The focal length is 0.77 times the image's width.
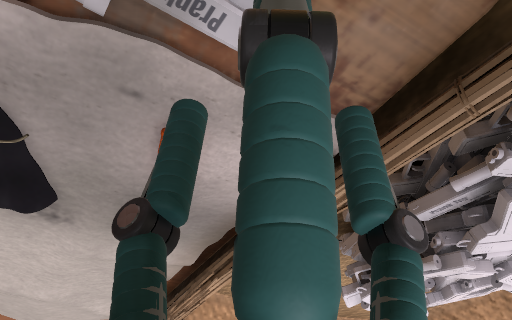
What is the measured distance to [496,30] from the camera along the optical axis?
0.655 feet

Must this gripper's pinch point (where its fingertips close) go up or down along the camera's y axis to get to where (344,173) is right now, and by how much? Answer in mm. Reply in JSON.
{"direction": "down", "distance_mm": 25}

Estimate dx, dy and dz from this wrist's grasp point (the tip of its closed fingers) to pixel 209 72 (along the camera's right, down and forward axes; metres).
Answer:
(-0.029, -0.022, 0.066)

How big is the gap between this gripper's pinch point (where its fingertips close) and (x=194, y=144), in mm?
31

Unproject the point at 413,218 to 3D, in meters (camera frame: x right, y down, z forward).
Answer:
(0.046, 0.017, 0.116)

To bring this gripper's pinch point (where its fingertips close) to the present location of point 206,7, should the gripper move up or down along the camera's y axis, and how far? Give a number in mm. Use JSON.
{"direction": "up", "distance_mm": 38}

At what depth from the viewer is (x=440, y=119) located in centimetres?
19.1

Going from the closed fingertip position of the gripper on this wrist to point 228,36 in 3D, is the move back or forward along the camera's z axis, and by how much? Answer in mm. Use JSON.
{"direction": "forward", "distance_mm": 34}

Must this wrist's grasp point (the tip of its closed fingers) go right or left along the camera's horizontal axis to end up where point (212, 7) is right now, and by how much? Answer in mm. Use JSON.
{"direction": "left", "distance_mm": 23}

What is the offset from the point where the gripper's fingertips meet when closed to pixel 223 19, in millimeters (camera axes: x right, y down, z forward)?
(-19, -35, 28)

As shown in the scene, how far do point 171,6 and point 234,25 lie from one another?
0.083 feet

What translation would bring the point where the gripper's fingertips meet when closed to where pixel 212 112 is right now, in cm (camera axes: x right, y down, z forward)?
(-2.9, -0.5, 8.6)

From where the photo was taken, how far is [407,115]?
0.210 metres

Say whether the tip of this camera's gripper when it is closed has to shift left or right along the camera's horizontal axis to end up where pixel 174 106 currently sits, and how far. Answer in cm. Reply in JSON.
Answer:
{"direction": "left", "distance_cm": 3.5}

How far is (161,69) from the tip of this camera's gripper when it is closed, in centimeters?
8.5

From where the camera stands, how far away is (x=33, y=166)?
24.2cm

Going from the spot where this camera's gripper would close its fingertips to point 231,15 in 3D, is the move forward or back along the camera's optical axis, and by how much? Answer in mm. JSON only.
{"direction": "forward", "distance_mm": 27}

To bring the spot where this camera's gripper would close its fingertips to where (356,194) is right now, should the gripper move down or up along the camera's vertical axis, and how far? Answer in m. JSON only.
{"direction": "down", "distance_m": 0.031}
